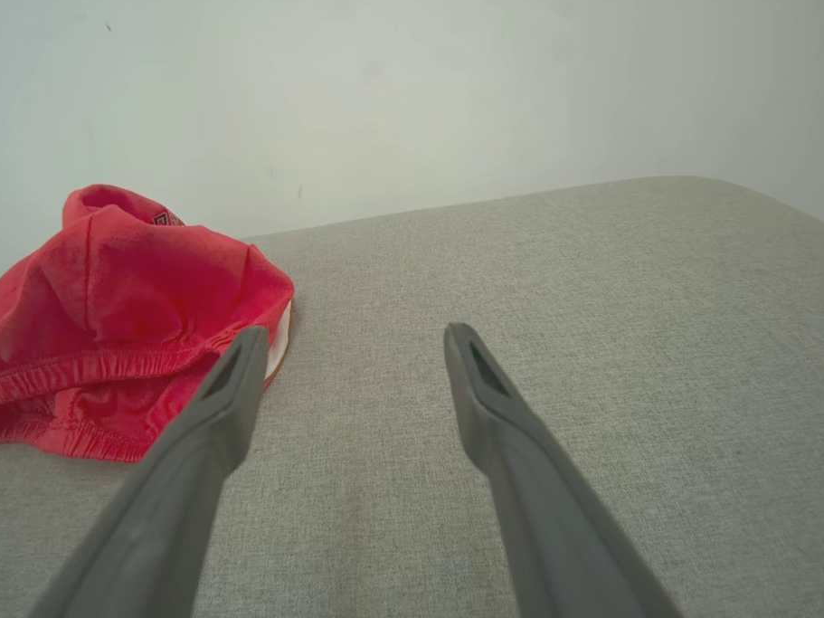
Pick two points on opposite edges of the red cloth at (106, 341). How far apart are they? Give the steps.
Actual span ~ 15.3 cm
Edge pixels: (22, 441), (204, 228)
Span in the image = sqrt((204 - 22)**2 + (441 - 228)**2) = 280 px
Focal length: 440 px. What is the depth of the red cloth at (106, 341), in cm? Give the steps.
Depth = focal length * actual span / span in the image = 440 * 15.3 / 280 = 24.0 cm
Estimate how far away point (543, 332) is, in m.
0.263
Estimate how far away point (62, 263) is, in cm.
20.7
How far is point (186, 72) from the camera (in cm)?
56.8
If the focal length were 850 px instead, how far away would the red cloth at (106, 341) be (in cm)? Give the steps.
Depth = focal length * actual span / span in the image = 850 * 15.3 / 280 = 46.4 cm
